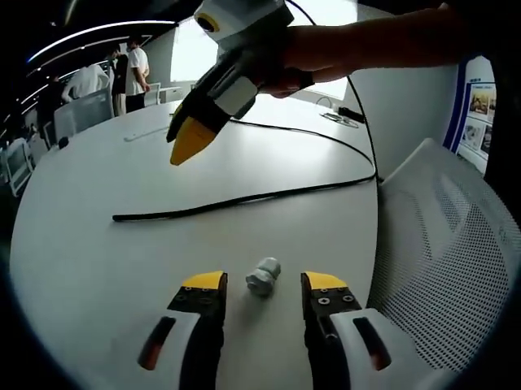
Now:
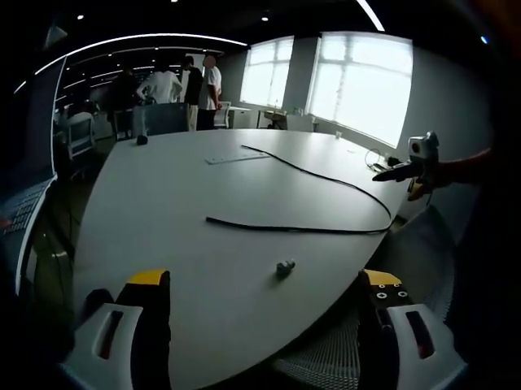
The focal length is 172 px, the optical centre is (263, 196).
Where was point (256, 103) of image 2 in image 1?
[187, 80]
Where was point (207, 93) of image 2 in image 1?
[132, 77]
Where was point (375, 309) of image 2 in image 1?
on the gripper
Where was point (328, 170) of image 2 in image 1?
[276, 120]
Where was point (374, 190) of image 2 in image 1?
[336, 136]
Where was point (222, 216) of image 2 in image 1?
[137, 206]
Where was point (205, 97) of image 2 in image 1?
[131, 82]
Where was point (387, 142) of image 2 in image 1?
[333, 95]
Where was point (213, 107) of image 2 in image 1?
[140, 91]
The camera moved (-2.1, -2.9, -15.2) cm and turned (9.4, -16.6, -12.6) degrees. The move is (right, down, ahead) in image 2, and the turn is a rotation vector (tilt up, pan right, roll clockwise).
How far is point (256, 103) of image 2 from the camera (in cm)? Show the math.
Match in image 1: (187, 80)
Lens distortion: too large to triangulate
Depth ≈ 393.6 cm
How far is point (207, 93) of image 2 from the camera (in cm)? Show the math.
Match in image 1: (132, 77)
Lens distortion: too large to triangulate
Depth ≈ 201.4 cm
